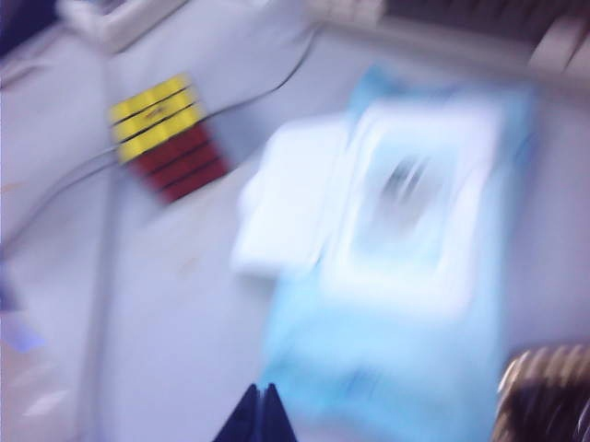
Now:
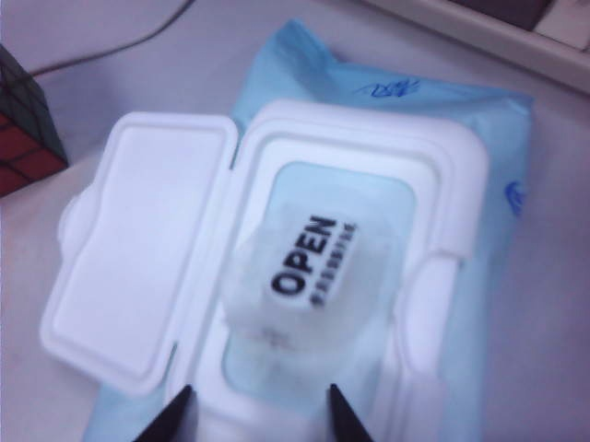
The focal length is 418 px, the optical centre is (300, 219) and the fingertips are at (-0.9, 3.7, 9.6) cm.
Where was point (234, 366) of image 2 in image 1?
[359, 244]
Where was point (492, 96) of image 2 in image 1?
[506, 94]
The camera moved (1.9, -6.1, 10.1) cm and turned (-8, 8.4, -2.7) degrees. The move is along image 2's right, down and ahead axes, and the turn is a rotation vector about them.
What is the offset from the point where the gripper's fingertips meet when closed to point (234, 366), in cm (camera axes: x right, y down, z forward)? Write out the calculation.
Same point in image 1: (359, 244)
Lens distortion: small
Without the rotation = (359, 244) rotated by (8, -8.4, 2.7) degrees = (297, 187)
Disparity in y = 187 - 366 = -179 px
Pixels from centre = 187 - 219 = -32 px
Depth = (focal length * move down - pixels from centre * move ahead) / disparity = (418 * (-6.1) - (-32) * 10.1) / (-179) = (-2549.8 - (-323.2)) / (-179) = -2226.6 / (-179) = 12.4 cm
Right of the camera = (x - centre x) * depth / focal length = (234 - 300) * 12.4 / 418 = -2.0 cm
Down from the camera = (y - centre y) * depth / focal length = (366 - 219) * 12.4 / 418 = 4.4 cm
From the fingertips = (right, down, depth) - fingertips = (-2.0, 4.4, 12.4) - (-0.9, 3.7, 9.6) = (-1.1, 0.7, 2.8) cm
Between the fingers? no
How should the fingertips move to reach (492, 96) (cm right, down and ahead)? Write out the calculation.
Same point in image 1: (506, 94)
Lens distortion: small
Without the rotation = (506, 94) rotated by (8, -8.4, 2.7) degrees = (449, 46)
Disparity in y = 46 - 96 = -50 px
Pixels from centre = 46 - 219 = -173 px
Depth = (focal length * move down - pixels from centre * move ahead) / disparity = (418 * (-6.1) - (-173) * 10.1) / (-50) = (-2549.8 - (-1747.3)) / (-50) = -802.5 / (-50) = 16.1 cm
Right of the camera = (x - centre x) * depth / focal length = (492 - 300) * 16.1 / 418 = 7.4 cm
Down from the camera = (y - centre y) * depth / focal length = (96 - 219) * 16.1 / 418 = -4.7 cm
From the fingertips = (right, down, depth) - fingertips = (7.4, -4.7, 16.1) - (-0.9, 3.7, 9.6) = (8.3, -8.4, 6.5) cm
Between the fingers? no
